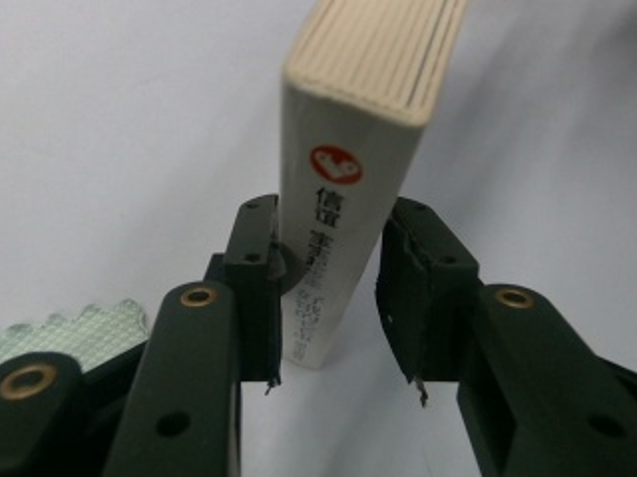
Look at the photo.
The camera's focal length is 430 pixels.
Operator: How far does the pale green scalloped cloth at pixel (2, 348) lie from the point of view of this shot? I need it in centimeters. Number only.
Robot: 15.8
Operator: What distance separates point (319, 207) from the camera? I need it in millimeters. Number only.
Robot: 73
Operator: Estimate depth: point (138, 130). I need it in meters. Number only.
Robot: 0.213
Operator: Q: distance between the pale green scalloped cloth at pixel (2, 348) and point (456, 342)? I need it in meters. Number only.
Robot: 0.166
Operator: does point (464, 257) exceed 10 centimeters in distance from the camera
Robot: No
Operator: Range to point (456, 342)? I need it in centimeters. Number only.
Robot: 8.1
